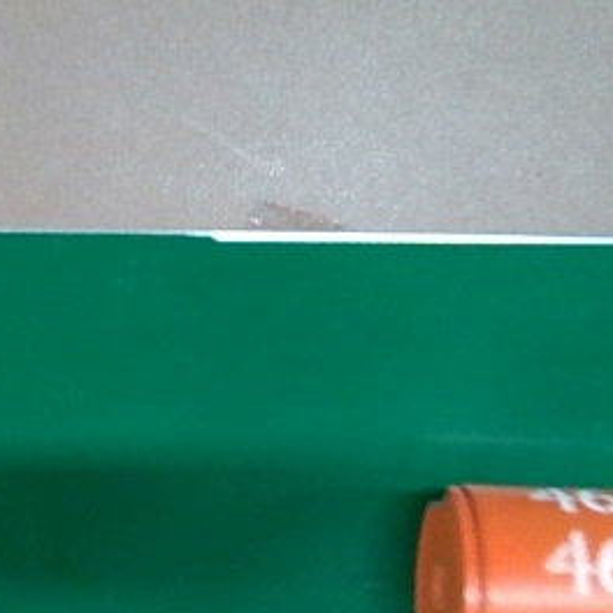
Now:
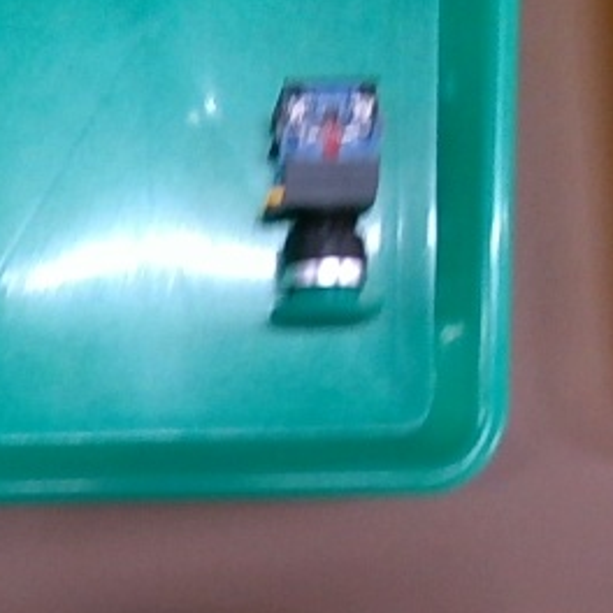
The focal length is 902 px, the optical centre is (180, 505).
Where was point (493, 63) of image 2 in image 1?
out of view
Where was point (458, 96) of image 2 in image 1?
out of view
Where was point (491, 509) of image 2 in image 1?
out of view
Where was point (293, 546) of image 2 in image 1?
out of view
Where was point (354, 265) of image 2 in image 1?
out of view
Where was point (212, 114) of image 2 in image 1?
out of view
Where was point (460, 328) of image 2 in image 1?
out of view
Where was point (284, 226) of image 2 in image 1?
out of view
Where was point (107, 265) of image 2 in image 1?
out of view
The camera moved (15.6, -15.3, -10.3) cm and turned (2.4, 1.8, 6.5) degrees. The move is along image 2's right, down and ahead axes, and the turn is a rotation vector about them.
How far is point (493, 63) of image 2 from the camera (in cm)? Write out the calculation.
Match in image 1: out of view, so can't triangulate
Depth by eye ≈ 30.4 cm
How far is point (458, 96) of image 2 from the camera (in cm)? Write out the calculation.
Match in image 1: out of view, so can't triangulate
Depth by eye ≈ 31.8 cm
